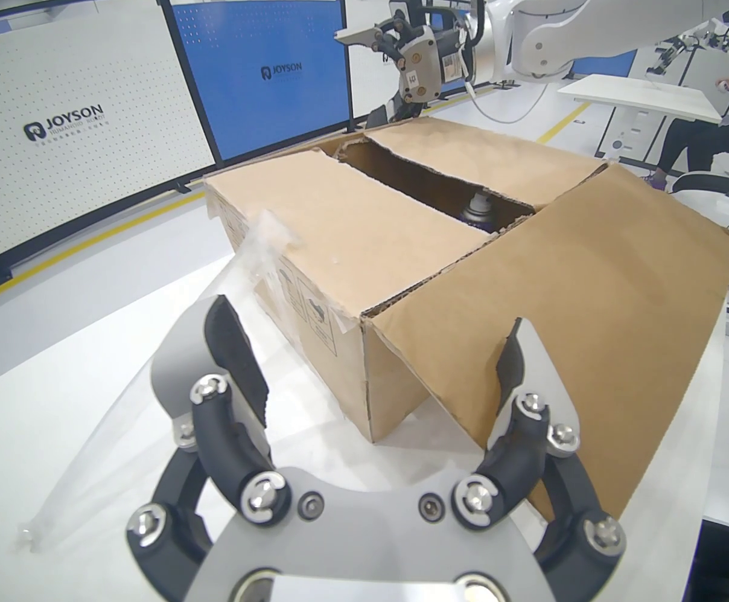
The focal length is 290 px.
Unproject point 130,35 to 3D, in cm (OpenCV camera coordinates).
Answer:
(-133.3, -150.0, 150.9)

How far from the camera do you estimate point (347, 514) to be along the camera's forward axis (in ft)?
0.197

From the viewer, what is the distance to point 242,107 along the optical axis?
7.128 ft

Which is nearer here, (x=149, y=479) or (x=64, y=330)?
(x=149, y=479)

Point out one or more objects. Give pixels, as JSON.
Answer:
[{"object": "can", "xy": [477, 208]}]

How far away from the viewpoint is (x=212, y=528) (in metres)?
0.205

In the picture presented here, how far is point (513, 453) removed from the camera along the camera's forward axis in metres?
0.069

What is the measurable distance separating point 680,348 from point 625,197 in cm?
13.6

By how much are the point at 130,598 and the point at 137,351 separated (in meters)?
0.237

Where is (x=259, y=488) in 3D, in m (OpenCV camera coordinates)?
(-0.023, 0.041, 0.062)

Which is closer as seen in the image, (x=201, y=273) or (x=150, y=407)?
(x=150, y=407)

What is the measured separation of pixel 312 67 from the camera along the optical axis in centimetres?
244.5

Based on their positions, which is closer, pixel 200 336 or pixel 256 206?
pixel 200 336

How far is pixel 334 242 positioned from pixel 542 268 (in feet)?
0.391

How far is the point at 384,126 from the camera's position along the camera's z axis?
37.2 centimetres

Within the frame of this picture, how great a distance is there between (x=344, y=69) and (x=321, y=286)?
11.036 feet

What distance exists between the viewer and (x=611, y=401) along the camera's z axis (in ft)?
0.379

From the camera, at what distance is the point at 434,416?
25.7 centimetres
